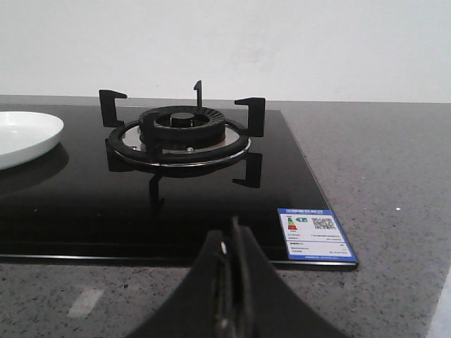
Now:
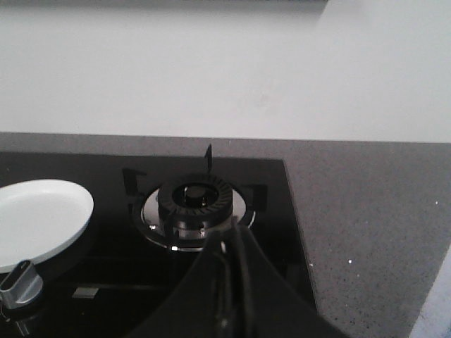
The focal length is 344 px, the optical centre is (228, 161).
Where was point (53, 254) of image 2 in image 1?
[10, 165]
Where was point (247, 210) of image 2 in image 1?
[242, 135]
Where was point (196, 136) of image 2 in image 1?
[186, 98]
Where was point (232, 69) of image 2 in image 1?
[225, 20]
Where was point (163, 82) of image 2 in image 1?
[152, 34]
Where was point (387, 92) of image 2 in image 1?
[389, 47]
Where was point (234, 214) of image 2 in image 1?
[226, 142]
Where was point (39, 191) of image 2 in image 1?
[6, 126]
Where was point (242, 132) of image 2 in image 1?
[236, 93]
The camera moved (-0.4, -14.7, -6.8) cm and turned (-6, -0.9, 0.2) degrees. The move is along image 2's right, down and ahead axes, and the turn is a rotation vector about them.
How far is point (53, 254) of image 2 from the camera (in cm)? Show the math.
In image 1: (10, 165)
Lens distortion: small
Without the rotation = (10, 165) rotated by (6, 0.9, -0.2) degrees = (17, 130)
Parallax in y = 130 − 254 = -124 px
Pixels from centre = 130 − 161 = -31 px
Depth = (focal length × move down − pixels from centre × move ahead) / parallax = (344 × (-14.7) − (-31) × (-6.8)) / (-124) = (-5056.8 − 210.8) / (-124) = -5267.6 / (-124) = 42.5 cm
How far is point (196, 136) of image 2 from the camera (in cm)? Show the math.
In image 1: (186, 98)
Lens distortion: small
Without the rotation = (186, 98) rotated by (6, 0.9, -0.2) degrees = (190, 60)
Parallax in y = 60 − 136 = -76 px
Pixels from centre = 60 − 161 = -101 px
Depth = (focal length × move down − pixels from centre × move ahead) / parallax = (344 × (-14.7) − (-101) × (-6.8)) / (-76) = (-5056.8 − 686.8) / (-76) = -5743.6 / (-76) = 75.6 cm
